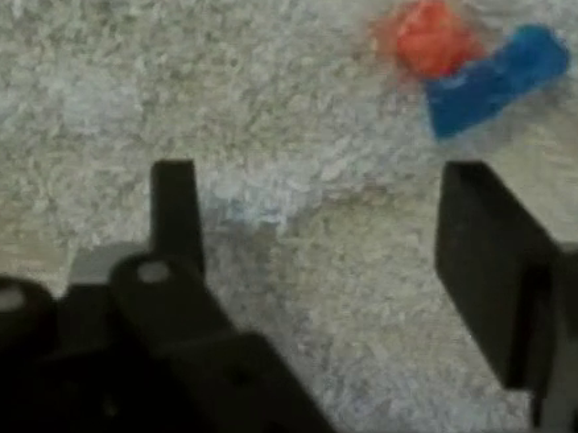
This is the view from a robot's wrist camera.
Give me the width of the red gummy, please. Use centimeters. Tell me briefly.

Edge to edge, the red gummy spans 1.4 centimetres.

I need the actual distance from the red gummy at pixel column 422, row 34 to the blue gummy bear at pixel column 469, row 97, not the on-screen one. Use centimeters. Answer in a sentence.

The actual distance between the red gummy at pixel column 422, row 34 and the blue gummy bear at pixel column 469, row 97 is close to 1.6 centimetres.

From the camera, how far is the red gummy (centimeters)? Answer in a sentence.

From where the picture was taken, the red gummy is about 18.5 centimetres away.

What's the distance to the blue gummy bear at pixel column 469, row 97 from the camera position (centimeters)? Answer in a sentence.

The depth of the blue gummy bear at pixel column 469, row 97 is 18.8 centimetres.

